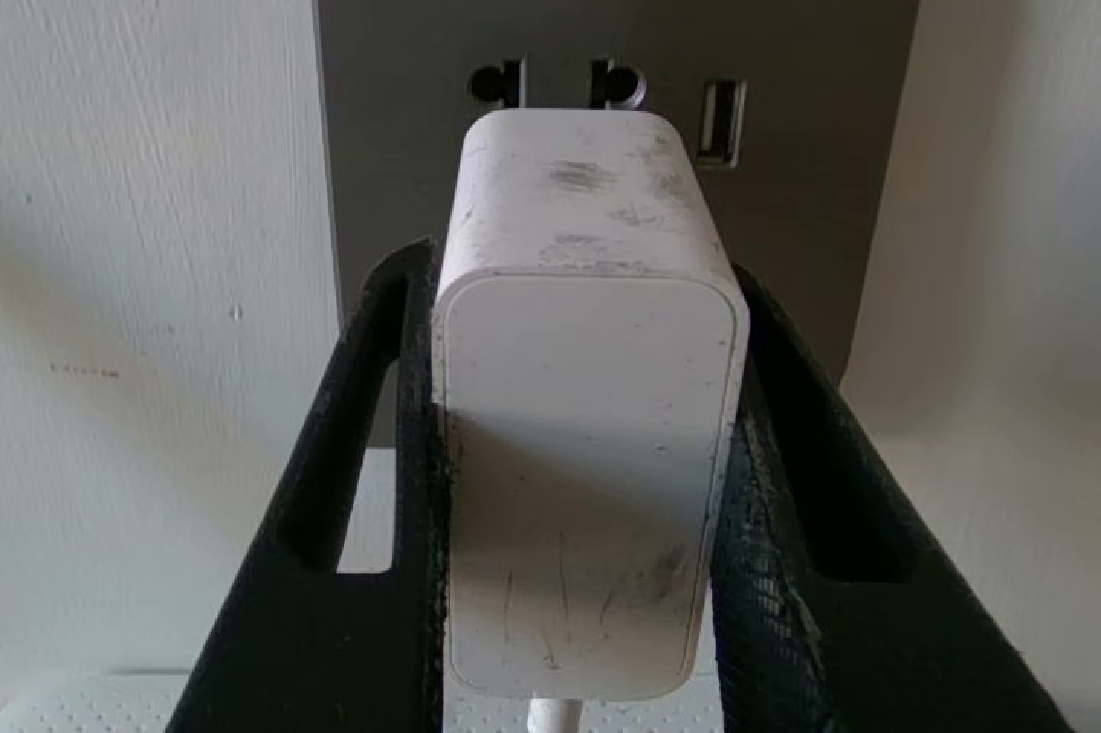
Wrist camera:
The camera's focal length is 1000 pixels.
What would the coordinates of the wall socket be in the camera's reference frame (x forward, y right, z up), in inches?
(5.5, 2.0, 1.5)
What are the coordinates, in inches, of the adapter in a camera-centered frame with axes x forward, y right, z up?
(3.6, 0.4, -0.3)
